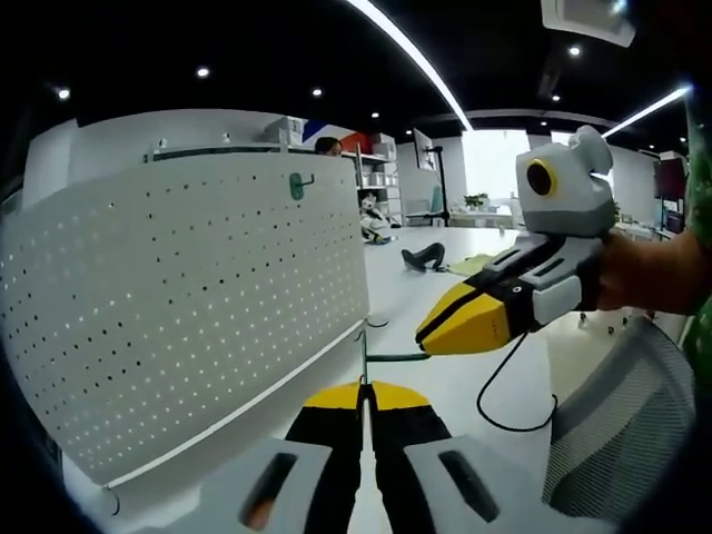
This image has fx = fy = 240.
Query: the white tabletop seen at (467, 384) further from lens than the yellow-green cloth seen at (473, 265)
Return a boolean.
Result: false
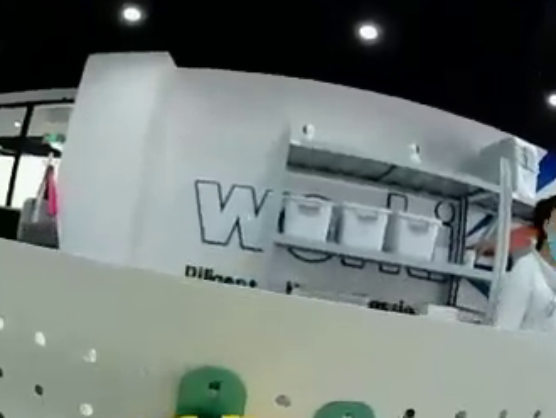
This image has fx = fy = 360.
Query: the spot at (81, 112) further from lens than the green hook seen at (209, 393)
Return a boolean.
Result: true
